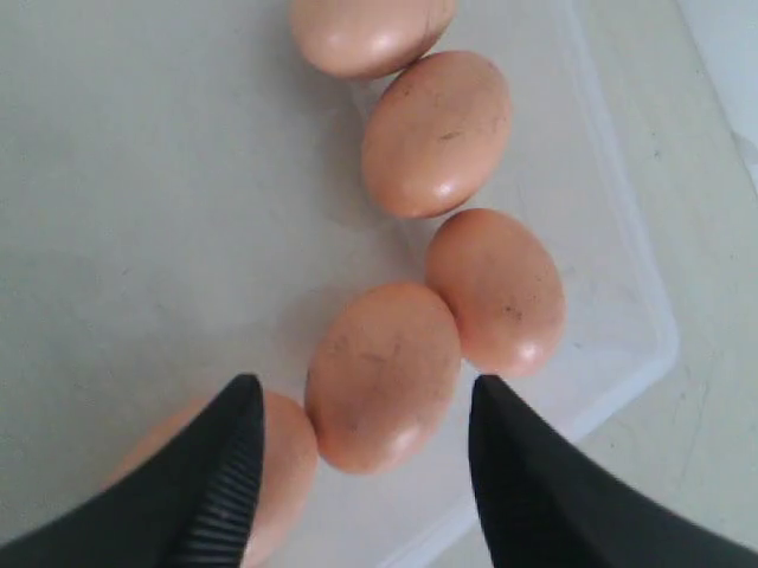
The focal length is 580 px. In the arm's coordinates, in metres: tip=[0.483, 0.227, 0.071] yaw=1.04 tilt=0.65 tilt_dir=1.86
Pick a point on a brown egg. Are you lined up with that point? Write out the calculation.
Brown egg: at (490, 269)
Spot straight below the gripper: (310, 411)
Offset right in the picture ≈ 0.057 m
Offset up in the picture ≈ 0.041 m
Picture right, in the arm's axes = (cos(yaw), sin(yaw)) = (cos(1.04), sin(1.04)) = (0.506, 0.862)
Picture up, in the arm's axes = (-sin(yaw), cos(yaw)) = (-0.862, 0.506)
Move = offset right × picture right + offset up × picture up = 0.057 × (0.506, 0.862) + 0.041 × (-0.862, 0.506) = (-0.006, 0.070) m
Target = tip + move = (0.483, 0.227) + (-0.006, 0.070) = (0.477, 0.297) m
Distance to move = √((-0.006)² + 0.070²) = 0.070 m
Lined up (within 0.02 m)? 0.070 ≥ 0.02, so no
